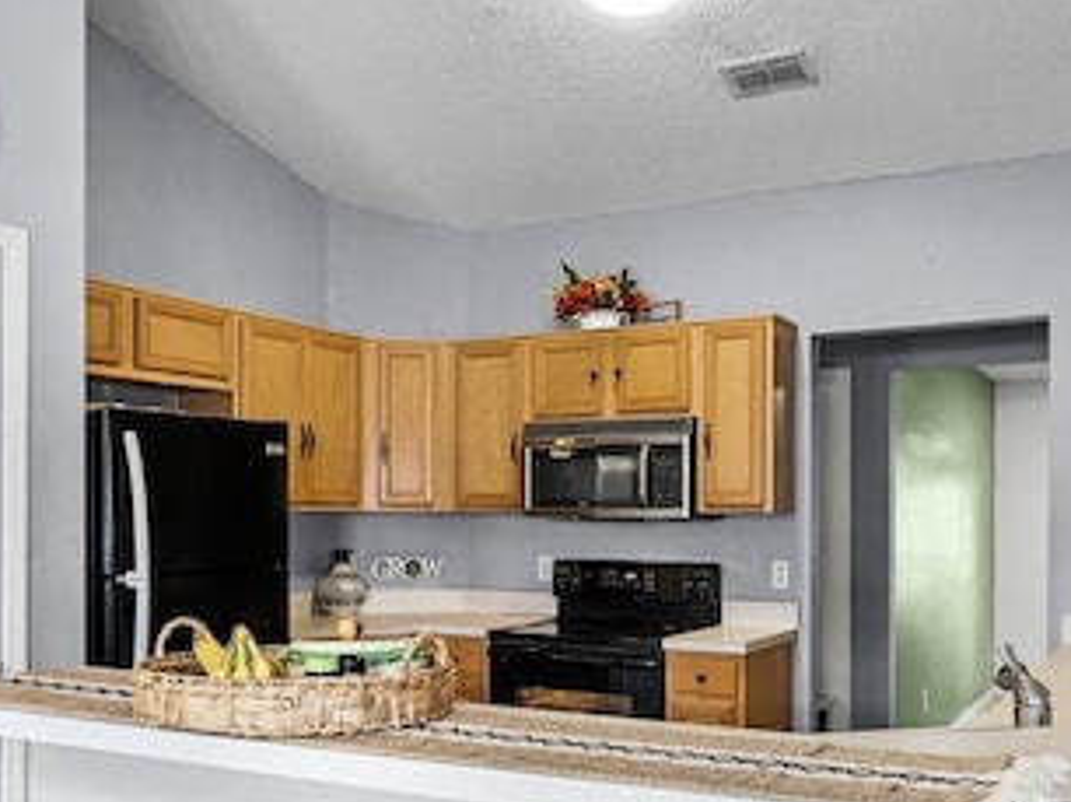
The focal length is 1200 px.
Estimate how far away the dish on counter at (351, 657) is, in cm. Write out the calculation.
Edge pixels: (284, 658), (411, 656)
Real size: about 18.0 cm
Size in pixels = sqrt((411 - 284)^2 + (658 - 656)^2) = 127 px
Distance from the camera = focal length * real size / size in pixels = 1200 * 18.0 / 127 = 170.1 cm
